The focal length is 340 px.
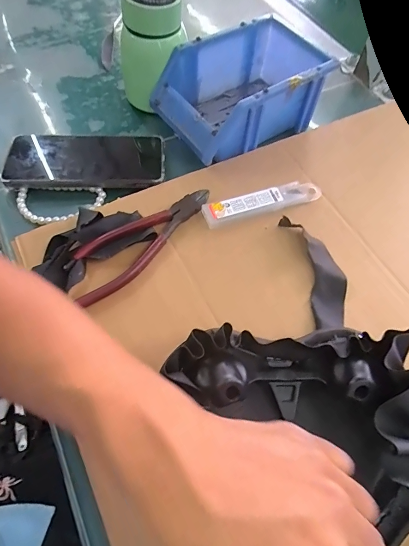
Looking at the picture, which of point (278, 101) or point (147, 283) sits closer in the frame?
point (147, 283)

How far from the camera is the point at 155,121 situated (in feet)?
1.435

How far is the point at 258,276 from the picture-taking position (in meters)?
0.316

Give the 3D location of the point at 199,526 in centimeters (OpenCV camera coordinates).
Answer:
(-0.2, 9.4, 12.7)

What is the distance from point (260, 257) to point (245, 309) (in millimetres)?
54

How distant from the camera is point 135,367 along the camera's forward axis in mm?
168

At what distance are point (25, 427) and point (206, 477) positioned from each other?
0.947 m

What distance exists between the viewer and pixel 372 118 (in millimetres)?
412

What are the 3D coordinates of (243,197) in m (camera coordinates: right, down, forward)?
(0.038, -0.074, 0.341)

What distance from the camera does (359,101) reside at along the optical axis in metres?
0.488

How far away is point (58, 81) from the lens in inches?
18.62

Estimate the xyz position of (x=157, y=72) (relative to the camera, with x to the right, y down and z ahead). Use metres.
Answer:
(-0.056, -0.238, 0.409)

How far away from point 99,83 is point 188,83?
0.475 ft

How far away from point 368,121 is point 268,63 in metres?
0.159

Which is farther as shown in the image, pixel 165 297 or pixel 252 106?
pixel 252 106

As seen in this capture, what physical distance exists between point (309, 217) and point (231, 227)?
78 millimetres

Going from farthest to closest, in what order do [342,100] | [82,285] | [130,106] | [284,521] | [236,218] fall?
[342,100]
[130,106]
[236,218]
[82,285]
[284,521]

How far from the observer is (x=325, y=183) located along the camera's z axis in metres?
0.366

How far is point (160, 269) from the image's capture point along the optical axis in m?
0.309

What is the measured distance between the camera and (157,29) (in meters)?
0.367

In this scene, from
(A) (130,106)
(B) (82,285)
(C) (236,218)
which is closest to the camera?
(B) (82,285)

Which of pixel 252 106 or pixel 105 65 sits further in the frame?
pixel 105 65

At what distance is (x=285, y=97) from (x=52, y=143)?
0.843 feet
